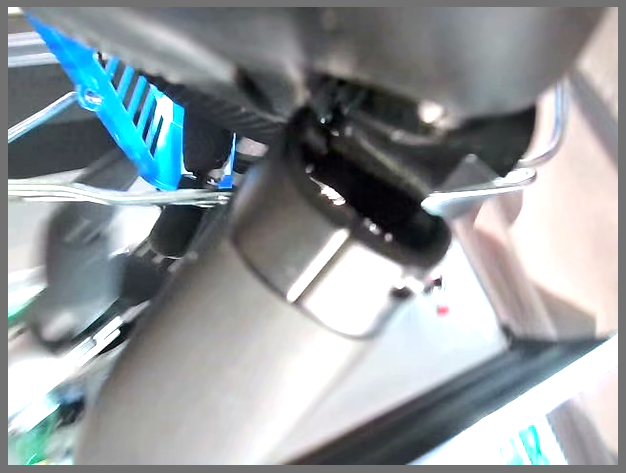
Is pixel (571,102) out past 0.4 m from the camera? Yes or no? yes
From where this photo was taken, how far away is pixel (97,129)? approximately 0.627 m
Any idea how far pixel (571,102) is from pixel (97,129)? approximately 1.078 m
